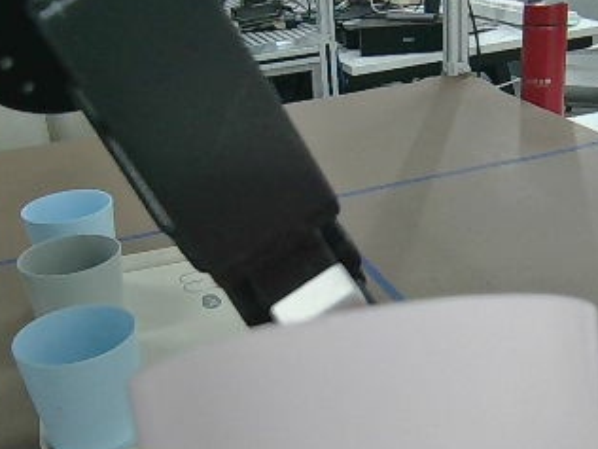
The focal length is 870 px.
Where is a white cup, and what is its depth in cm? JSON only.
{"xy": [67, 271], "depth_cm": 68.5}
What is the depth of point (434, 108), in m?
1.251
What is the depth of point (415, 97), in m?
1.311
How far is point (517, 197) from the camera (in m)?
0.925
